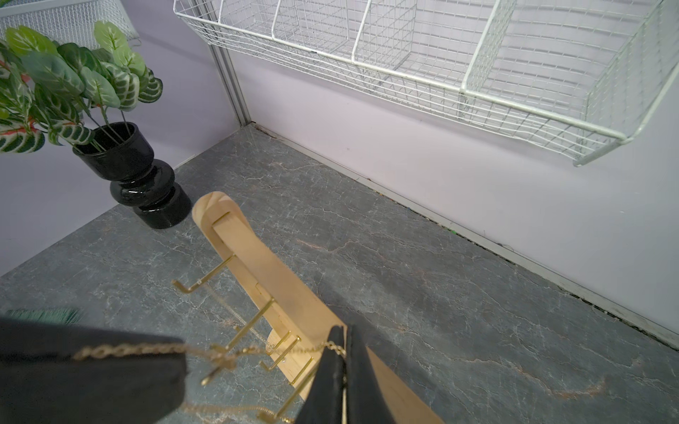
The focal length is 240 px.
### How far is point 259,219 located from point 451,358 (millimetres)? Leave out the unit.
408

### I'm wondering how far point 569,234 is from point 298,212. In millimetres, please. Leave out the unit.
465

### Which one is farther, camera-wise: point 90,225 or point 569,234?
point 90,225

### How far away does point 575,327 sit from the point where this was shot (millimetres)? Leave out the unit.
357

### what is distance of point 259,219 to the camera
In millimetres, please. Leave out the unit.
501

### Find the depth of point 451,358. In millimetres, please. Leave out the unit.
338

### Report the depth value at point 298,212. In millimetres, please. Leave out the unit.
510

### Looking at this photo, what's the depth of point 365,186 (millimetres)? Leave out the unit.
550

